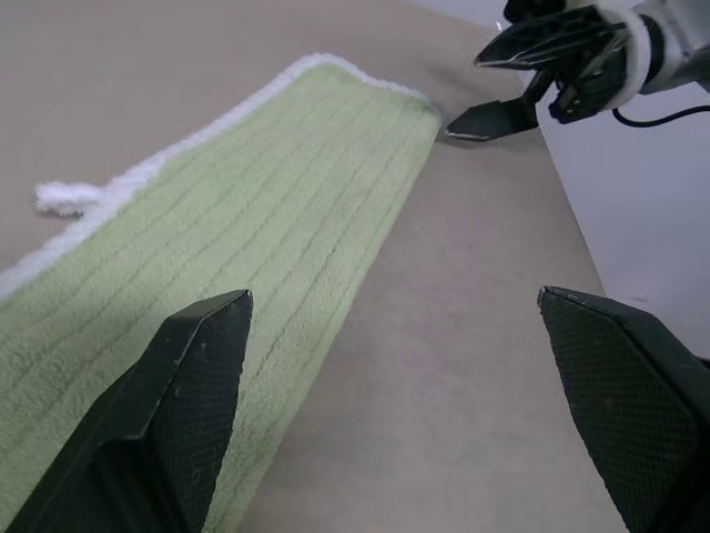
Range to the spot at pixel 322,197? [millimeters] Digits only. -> 228
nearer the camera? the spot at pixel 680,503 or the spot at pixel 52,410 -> spot at pixel 680,503
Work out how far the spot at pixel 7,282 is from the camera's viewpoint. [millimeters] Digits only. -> 144
